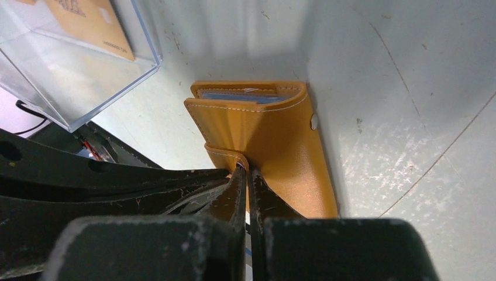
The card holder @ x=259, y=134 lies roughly 0.039m from the fingertips.
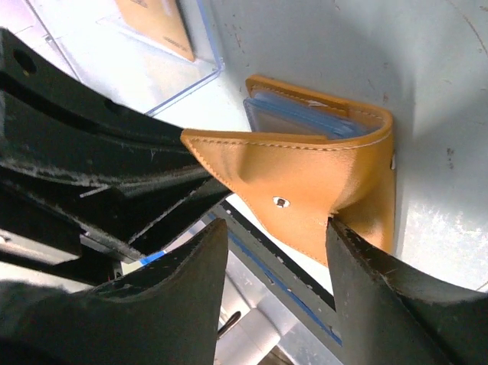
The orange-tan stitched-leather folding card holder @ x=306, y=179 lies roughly 0.035m from the fingertips.
